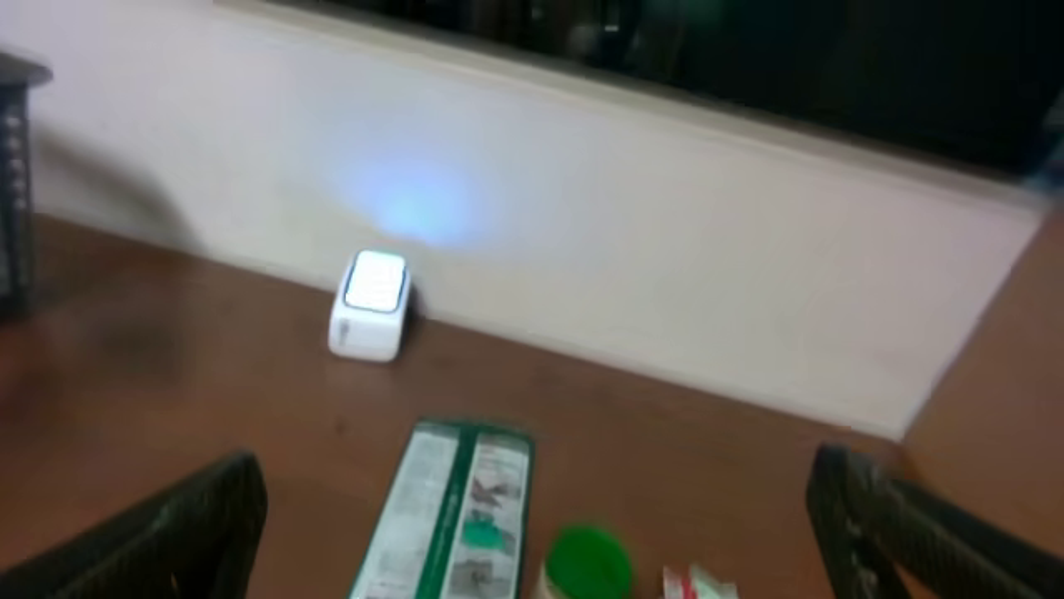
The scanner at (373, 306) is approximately 3.6 inches in width.
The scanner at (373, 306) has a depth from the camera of 27.2 inches.
